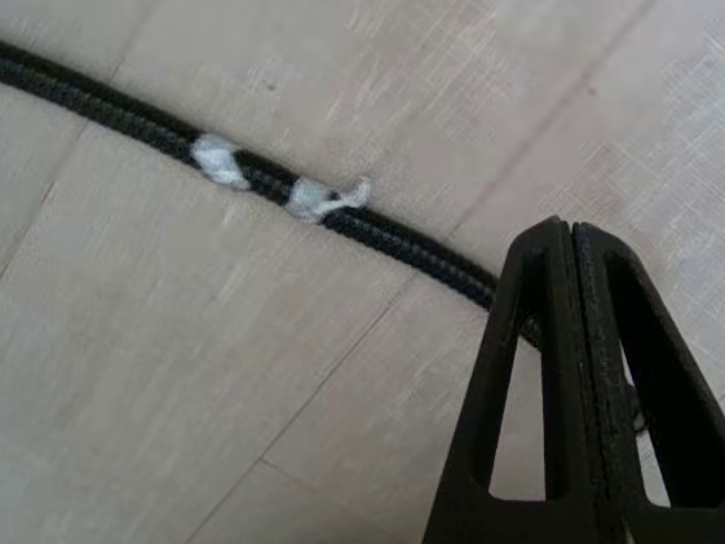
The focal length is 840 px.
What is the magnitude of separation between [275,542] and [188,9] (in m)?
0.376

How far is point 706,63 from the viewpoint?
1.399ft

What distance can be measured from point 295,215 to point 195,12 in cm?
12.3

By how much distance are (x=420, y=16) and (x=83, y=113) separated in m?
0.199

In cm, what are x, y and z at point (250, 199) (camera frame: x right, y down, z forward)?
(-6.6, -4.4, 51.7)

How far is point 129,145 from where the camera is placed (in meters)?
0.519

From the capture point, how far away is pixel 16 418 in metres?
0.630

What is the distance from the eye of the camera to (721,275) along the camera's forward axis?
0.475 metres

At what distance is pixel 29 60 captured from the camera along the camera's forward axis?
1.644 ft

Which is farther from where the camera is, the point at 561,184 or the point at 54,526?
the point at 54,526

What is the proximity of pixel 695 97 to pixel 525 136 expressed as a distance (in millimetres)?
95

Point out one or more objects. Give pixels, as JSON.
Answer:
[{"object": "black cable", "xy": [96, 106]}]

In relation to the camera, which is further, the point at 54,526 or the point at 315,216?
the point at 54,526

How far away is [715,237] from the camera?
46.6cm

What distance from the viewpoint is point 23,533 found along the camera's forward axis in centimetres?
68.1

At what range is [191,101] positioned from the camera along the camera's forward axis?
1.635ft

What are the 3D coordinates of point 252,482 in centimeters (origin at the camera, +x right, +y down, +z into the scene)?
(-7.7, 14.7, 61.3)
